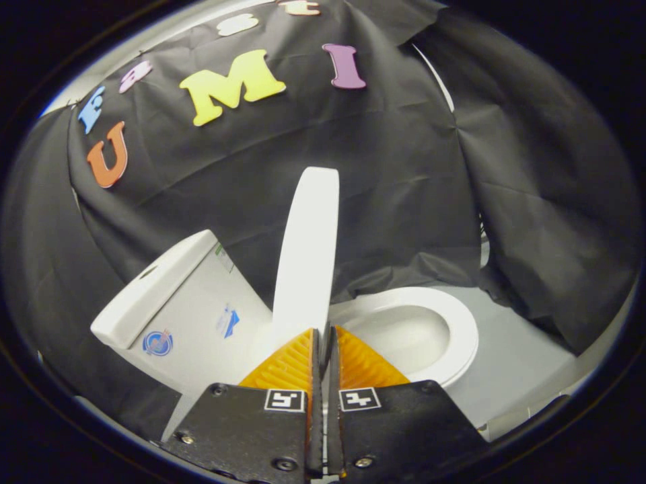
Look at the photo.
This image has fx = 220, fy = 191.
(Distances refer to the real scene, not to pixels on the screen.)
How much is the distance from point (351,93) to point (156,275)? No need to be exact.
Roughly 41 inches.
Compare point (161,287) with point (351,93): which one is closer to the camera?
Point (161,287).
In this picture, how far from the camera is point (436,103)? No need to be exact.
Roughly 28 inches.
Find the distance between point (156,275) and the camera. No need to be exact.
Roughly 10 inches.
